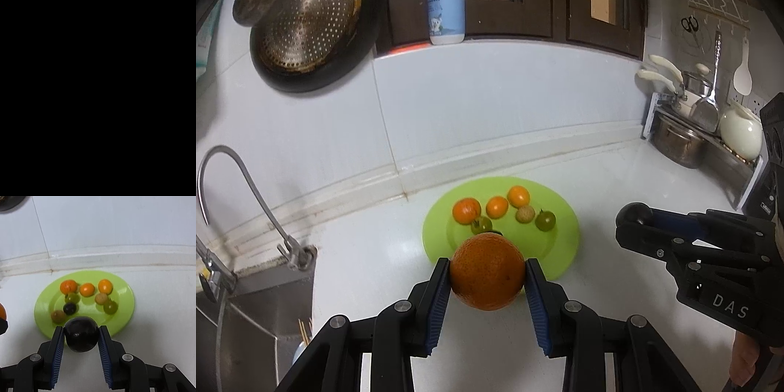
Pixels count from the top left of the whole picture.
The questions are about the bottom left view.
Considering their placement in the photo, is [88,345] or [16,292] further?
[16,292]

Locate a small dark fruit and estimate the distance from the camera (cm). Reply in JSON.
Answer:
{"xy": [70, 308], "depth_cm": 28.4}

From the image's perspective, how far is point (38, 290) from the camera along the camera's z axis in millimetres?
377

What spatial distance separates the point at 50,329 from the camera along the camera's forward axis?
262 millimetres

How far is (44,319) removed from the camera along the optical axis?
0.28 metres

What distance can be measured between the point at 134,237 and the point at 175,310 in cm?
22.1

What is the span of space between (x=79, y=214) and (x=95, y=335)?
1.079 ft

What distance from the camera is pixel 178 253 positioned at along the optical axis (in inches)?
15.02

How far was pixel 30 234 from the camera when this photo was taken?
370mm

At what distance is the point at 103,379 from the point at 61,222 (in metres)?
0.37

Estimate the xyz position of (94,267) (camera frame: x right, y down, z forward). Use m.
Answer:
(-0.009, -0.078, 0.427)

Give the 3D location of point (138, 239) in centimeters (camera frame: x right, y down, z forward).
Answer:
(11.6, -15.0, 37.8)

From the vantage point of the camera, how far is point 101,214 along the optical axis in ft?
1.10

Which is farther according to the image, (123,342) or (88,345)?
(123,342)

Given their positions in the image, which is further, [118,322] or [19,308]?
[19,308]

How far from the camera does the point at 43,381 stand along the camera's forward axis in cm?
6.1

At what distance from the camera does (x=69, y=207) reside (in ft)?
1.05

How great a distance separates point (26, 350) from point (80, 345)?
19.6 cm
